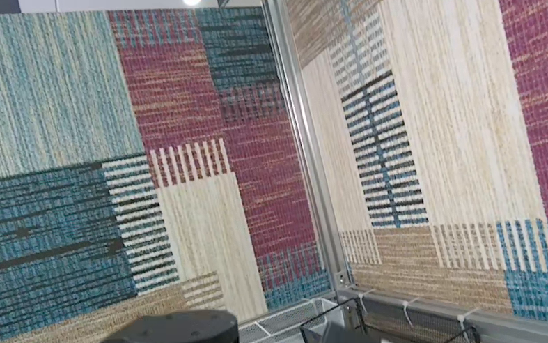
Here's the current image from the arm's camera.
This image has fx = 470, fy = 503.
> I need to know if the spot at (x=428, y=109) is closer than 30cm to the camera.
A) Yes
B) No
B
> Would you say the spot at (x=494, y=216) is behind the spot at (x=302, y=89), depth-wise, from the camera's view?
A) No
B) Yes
A
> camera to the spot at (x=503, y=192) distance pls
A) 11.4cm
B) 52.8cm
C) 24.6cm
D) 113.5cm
B
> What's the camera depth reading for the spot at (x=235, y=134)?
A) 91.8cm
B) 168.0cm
A
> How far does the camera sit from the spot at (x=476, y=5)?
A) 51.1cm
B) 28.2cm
A
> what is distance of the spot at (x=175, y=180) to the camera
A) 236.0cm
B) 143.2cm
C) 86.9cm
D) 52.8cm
C
